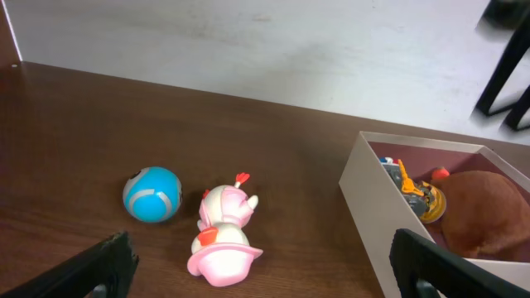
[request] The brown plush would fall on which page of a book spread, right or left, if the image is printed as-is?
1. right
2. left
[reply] 1
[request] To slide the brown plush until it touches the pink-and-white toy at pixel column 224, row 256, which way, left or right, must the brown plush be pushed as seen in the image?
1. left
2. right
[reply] 1
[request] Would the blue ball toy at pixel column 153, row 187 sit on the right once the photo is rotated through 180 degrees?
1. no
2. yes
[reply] 2
